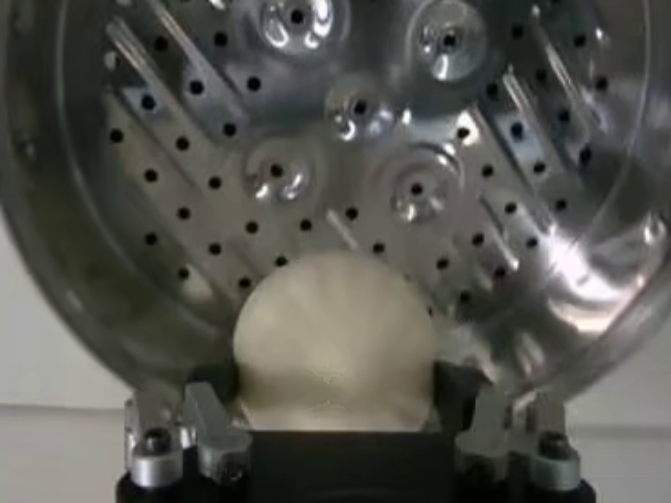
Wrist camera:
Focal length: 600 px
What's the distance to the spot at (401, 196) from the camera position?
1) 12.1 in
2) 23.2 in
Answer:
1
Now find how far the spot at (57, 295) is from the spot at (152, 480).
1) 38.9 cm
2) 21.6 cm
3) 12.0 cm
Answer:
3
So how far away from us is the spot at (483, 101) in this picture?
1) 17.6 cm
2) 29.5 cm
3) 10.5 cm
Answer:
2
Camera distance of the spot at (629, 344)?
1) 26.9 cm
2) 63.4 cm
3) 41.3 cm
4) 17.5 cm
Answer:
1
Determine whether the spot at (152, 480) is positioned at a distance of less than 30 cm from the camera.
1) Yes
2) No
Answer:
1
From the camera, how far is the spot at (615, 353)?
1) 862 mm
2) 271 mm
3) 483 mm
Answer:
2
